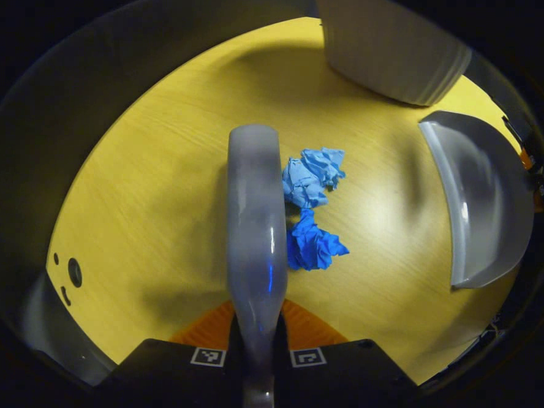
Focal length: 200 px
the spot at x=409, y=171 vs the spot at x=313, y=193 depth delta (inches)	0.8
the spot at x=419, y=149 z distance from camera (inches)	6.0
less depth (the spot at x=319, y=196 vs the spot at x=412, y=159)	spot at x=319, y=196
